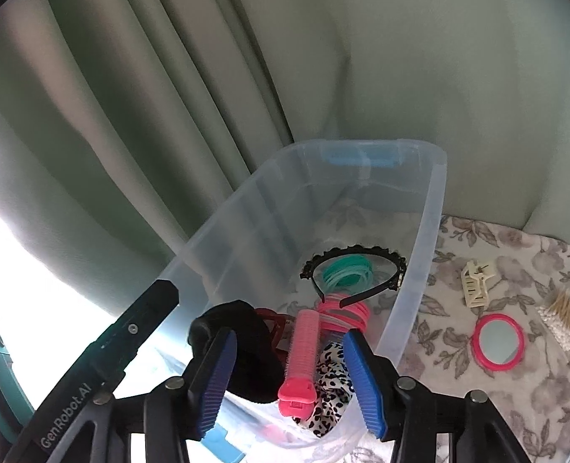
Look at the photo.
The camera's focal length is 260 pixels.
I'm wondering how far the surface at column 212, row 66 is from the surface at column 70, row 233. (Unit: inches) 10.0 in
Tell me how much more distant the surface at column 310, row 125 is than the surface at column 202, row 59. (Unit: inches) 3.4 in
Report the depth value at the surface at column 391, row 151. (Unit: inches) 10.2 in
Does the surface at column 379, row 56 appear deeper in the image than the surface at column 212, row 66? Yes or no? no
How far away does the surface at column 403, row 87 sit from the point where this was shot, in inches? 9.6 in
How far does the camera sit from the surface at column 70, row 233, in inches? 7.0 in
